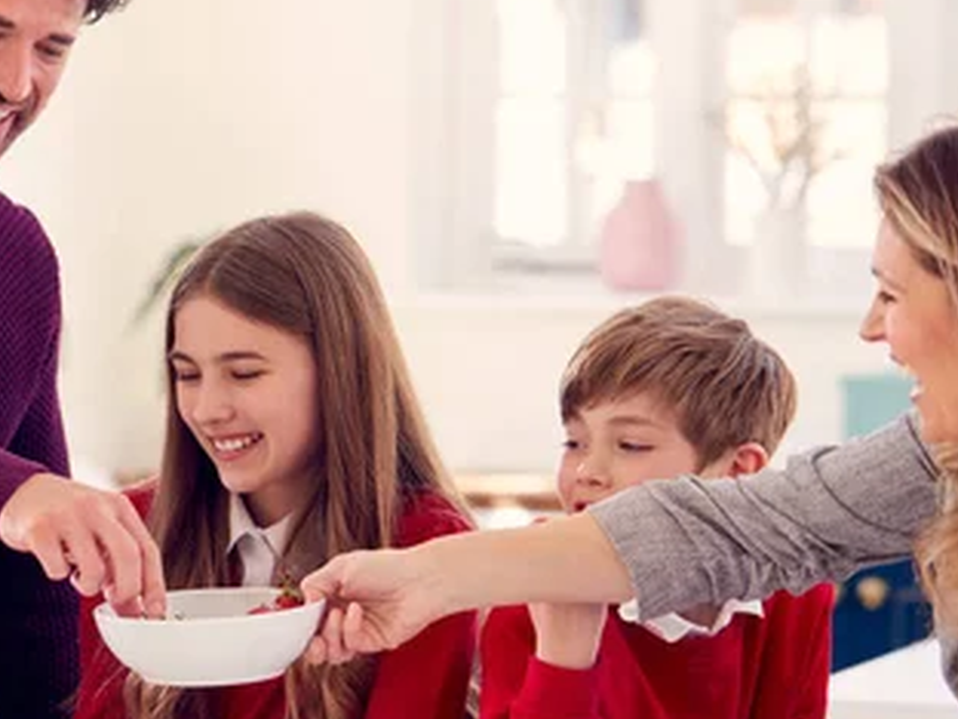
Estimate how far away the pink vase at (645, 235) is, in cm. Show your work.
Edge pixels: (641, 178), (641, 292)
Real span ≈ 26.1 cm
Span in pixels = 292 - 178 = 114 px
Focal length ≈ 2970 px
Distance from the camera = focal length × real span / span in pixels = 2970 × 26.1 / 114 = 680.0 cm
